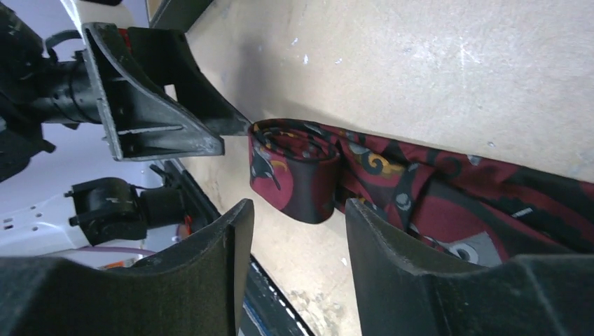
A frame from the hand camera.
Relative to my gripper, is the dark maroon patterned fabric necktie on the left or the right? Right
